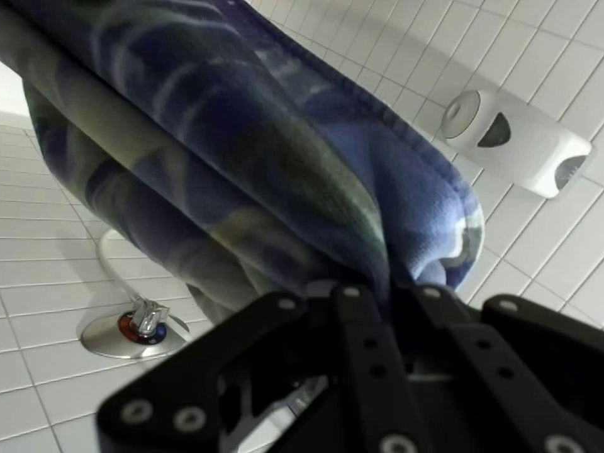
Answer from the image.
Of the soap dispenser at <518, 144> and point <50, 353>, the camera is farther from the soap dispenser at <518, 144>.
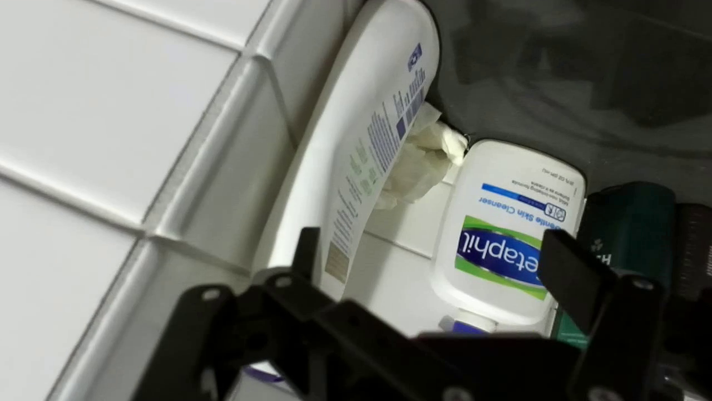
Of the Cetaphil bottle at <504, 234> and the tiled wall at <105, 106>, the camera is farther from the Cetaphil bottle.
